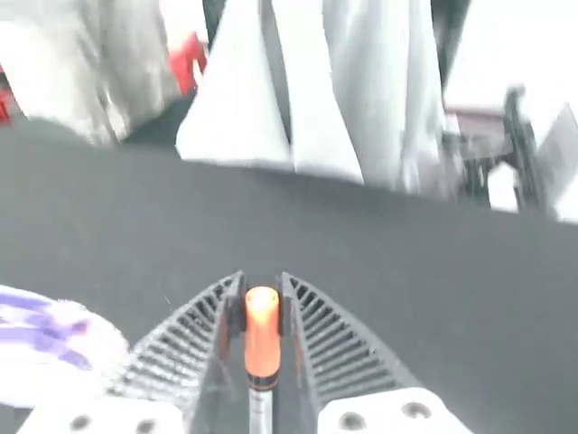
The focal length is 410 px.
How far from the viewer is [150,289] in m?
0.394

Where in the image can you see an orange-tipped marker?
(262, 330)

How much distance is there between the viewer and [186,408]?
0.253 feet

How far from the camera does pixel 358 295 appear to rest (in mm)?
379

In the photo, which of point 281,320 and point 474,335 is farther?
point 474,335

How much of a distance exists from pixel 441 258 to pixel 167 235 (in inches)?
10.99

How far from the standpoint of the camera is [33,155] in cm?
52.3

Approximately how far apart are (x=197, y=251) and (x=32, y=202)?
0.699ft

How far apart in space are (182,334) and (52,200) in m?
0.448

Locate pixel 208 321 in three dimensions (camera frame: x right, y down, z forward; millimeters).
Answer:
(-19, 27, 103)

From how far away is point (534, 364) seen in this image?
332 mm

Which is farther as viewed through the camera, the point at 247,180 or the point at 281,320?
the point at 247,180

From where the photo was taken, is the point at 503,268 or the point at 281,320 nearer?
the point at 281,320

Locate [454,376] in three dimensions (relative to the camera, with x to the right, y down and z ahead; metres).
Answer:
(0.137, 0.131, 0.329)

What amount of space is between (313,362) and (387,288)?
304 millimetres

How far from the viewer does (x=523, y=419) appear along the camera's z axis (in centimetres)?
30.8

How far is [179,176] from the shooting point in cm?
48.9

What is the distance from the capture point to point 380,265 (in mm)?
398
